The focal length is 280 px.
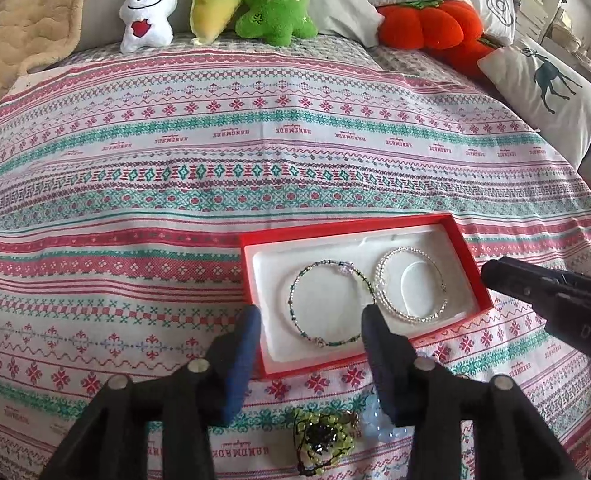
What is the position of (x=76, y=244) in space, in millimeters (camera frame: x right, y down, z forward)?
(-199, 4, 195)

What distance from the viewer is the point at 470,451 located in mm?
149

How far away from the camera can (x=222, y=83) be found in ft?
1.02

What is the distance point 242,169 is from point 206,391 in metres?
0.21

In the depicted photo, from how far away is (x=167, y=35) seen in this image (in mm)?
384

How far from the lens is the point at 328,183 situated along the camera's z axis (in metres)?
0.27

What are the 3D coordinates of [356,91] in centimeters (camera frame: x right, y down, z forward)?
(8.5, -21.2, 34.9)

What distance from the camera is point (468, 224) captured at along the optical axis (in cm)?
28.1

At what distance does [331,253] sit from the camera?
20.0cm

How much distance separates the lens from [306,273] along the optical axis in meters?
0.19

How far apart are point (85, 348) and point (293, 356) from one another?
0.15 m

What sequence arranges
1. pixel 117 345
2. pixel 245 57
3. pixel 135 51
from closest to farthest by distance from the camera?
pixel 117 345 → pixel 245 57 → pixel 135 51

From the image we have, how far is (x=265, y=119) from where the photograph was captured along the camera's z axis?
0.30 m

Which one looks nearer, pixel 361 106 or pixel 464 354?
pixel 464 354

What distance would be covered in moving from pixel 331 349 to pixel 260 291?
0.06m

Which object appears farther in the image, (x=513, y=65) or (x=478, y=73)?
(x=478, y=73)

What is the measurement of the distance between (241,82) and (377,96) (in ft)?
0.63
